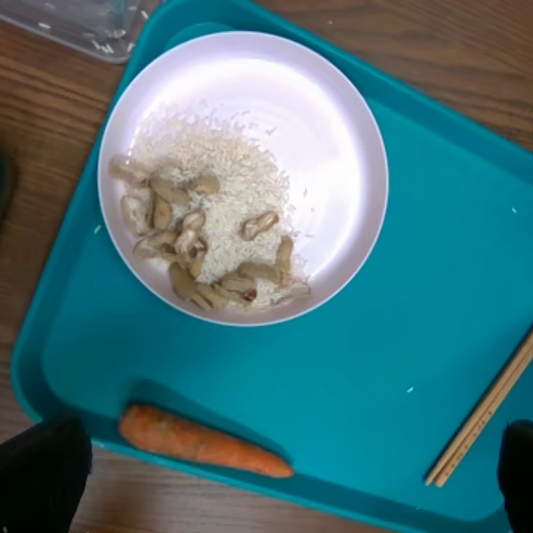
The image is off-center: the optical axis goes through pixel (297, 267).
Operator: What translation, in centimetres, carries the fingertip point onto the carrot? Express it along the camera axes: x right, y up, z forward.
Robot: [-8.7, -7.0, 21.0]
